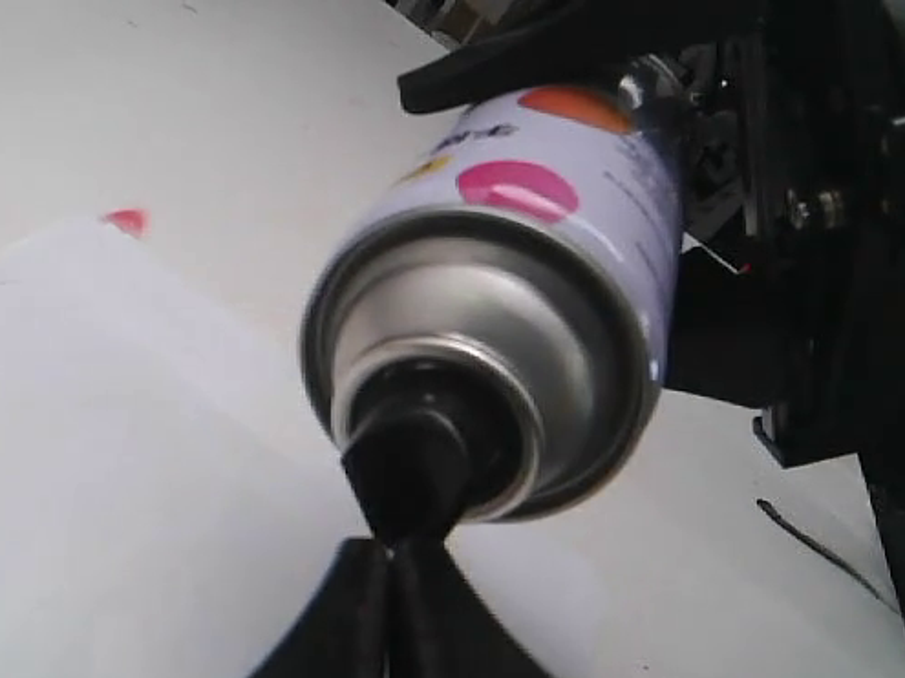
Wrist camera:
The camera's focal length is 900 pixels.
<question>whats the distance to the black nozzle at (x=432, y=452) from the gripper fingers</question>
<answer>2.6 centimetres</answer>
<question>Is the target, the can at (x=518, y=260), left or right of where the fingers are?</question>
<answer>Right</answer>
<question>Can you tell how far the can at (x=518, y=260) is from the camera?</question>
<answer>13.8 centimetres</answer>
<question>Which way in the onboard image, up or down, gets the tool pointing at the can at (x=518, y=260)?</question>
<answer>Up</answer>
